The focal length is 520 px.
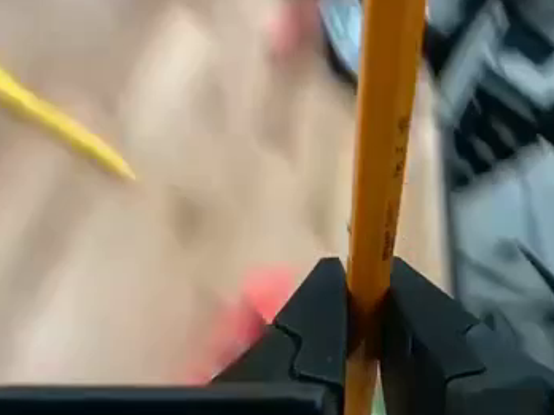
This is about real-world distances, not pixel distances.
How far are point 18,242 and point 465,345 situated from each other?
288 mm

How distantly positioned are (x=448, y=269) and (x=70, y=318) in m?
0.336

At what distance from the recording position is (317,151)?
473 millimetres

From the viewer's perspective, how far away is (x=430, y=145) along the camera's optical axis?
1.912ft

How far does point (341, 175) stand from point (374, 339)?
0.392m

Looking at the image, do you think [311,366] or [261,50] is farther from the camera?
[261,50]

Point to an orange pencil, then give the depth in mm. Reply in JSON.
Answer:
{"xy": [373, 127], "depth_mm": 75}

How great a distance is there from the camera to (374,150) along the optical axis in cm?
7.6

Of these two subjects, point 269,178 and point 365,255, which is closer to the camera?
point 365,255

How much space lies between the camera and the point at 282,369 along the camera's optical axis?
6.2 centimetres

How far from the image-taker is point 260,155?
432 mm

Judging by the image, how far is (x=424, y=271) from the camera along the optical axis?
46.5 centimetres

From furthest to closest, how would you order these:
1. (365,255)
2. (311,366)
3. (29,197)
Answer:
1. (29,197)
2. (365,255)
3. (311,366)

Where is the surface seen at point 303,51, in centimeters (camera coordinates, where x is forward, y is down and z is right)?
(54.1, -16.5, 2.9)

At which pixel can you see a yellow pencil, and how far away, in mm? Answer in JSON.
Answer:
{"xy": [27, 105], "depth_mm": 339}

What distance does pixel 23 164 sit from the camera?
12.72 inches

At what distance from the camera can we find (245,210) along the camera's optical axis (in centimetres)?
39.5

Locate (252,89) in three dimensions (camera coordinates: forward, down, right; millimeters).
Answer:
(468, -107, -21)

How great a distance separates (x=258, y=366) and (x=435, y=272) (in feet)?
1.446
